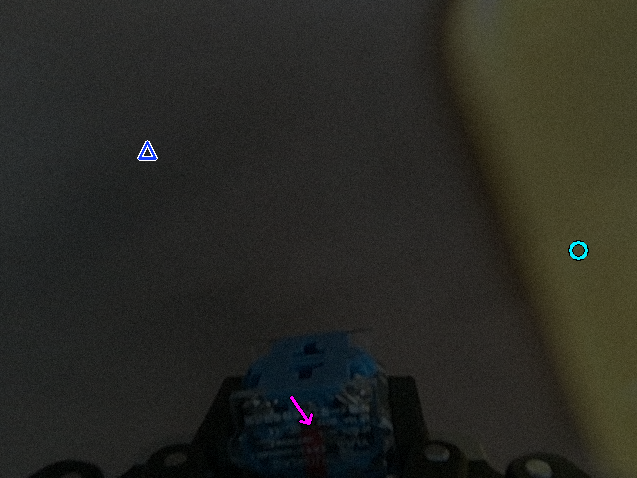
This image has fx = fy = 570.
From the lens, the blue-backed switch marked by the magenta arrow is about 4.8 in away.
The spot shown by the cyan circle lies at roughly 9.8 in from the camera.
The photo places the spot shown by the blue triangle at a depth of 8.9 in.
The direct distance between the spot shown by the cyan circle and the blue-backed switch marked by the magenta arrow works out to 6.9 in.
